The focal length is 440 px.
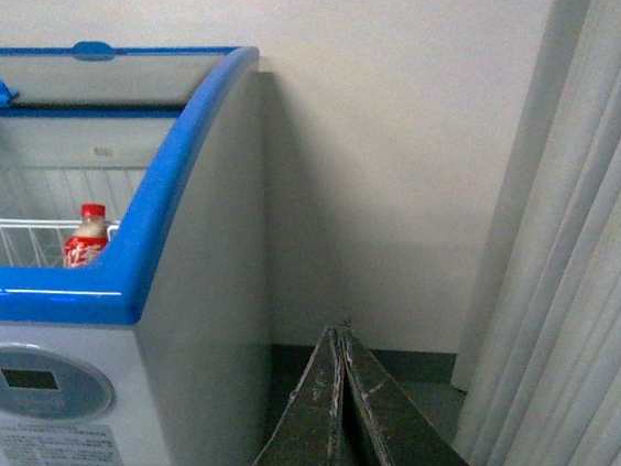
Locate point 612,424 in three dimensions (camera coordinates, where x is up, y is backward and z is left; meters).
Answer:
(-0.212, -0.483, -0.334)

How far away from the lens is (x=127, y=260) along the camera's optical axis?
27.7cm

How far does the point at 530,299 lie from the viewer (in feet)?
2.160

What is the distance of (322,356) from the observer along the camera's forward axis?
0.278ft

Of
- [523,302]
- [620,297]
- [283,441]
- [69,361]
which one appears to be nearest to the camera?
[283,441]

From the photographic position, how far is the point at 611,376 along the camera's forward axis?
1.621 feet

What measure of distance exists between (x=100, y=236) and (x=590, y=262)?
2.046 feet

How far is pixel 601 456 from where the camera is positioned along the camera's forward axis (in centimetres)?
50.2

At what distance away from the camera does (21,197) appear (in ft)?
2.577

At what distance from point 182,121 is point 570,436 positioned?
24.03 inches

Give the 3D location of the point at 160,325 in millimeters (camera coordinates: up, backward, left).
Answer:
(-66, -305, 106)

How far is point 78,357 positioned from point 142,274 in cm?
7.3

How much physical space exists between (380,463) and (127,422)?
30.1 centimetres

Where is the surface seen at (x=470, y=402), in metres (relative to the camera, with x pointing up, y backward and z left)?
(-0.333, -0.854, -0.314)

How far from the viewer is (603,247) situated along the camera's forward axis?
51.6cm

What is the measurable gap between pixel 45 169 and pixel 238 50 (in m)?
0.414

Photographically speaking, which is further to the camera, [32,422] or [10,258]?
[10,258]

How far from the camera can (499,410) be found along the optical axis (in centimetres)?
75.8

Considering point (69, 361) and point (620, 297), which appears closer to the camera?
point (69, 361)

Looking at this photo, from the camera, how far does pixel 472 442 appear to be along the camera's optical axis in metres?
0.851

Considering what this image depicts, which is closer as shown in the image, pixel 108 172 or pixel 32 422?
pixel 32 422

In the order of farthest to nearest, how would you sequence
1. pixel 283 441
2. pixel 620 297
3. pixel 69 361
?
pixel 620 297
pixel 69 361
pixel 283 441

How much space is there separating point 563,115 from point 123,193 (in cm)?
71.2
